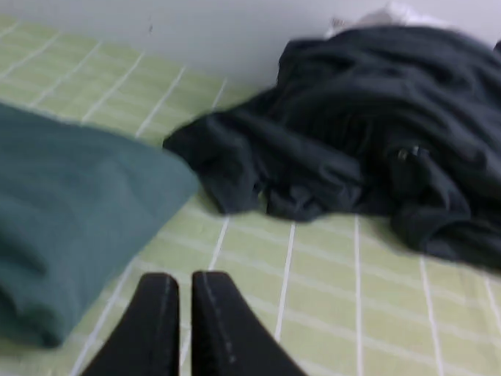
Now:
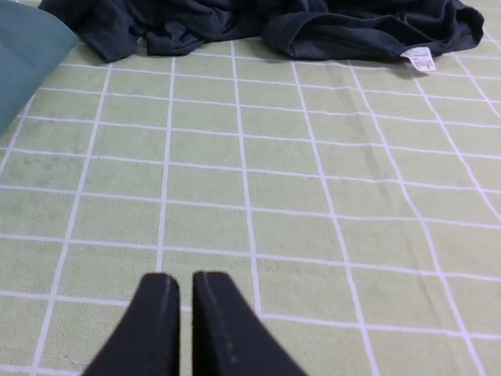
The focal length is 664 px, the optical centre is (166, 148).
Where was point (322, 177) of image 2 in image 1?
out of view
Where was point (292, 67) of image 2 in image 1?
[421, 266]
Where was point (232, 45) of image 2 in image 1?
[356, 222]
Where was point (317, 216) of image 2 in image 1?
out of view
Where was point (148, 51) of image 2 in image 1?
[267, 209]
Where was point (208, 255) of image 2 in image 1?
out of view
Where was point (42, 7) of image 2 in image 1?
[171, 144]
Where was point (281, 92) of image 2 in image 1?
[406, 295]
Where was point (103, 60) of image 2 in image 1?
[220, 211]
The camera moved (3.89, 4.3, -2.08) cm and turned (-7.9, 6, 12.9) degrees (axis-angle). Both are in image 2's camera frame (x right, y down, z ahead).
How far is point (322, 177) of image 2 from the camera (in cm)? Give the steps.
Same point in image 1: out of view, so can't triangulate
Depth by eye ≈ 39.9 cm
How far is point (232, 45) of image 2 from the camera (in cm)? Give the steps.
Same point in image 1: (356, 222)
Lens distortion: small
With the camera's turn undone = (356, 222) rotated by (7.9, -6, -12.9) degrees = (284, 95)
Parallax in x = 284 - 232 = 52 px
Pixels from centre = 284 - 166 = 118 px
Depth = (focal length × move right - pixels from centre × move ahead) / parallax = (664 × 3.89 - 118 × (-2.08)) / 52 = (2582.96 - (-245.44)) / 52 = 2828.4 / 52 = 54.4 cm
